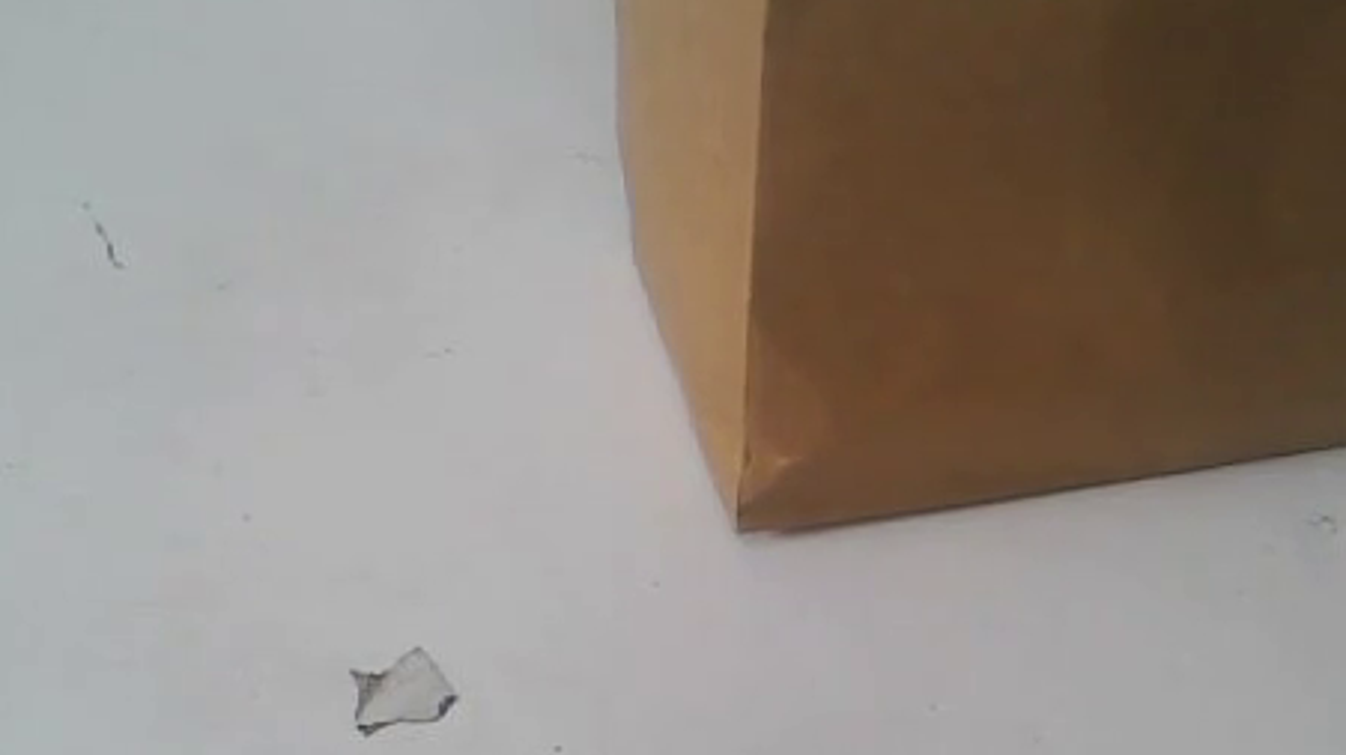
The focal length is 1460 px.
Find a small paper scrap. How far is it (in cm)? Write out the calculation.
Pixel: (401, 690)
Opposite edges: (355, 708), (446, 677)
Apparent span = √((446 - 355)² + (708 - 677)²) = 96 px
Real span ≈ 1.9 cm
Depth = focal length · real span / apparent span = 1460 · 1.9 / 96 = 28.9 cm
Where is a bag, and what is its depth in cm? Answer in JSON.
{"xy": [1108, 186], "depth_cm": 30.1}
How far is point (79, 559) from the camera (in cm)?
33.4
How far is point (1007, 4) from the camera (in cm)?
26.8
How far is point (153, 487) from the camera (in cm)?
35.3
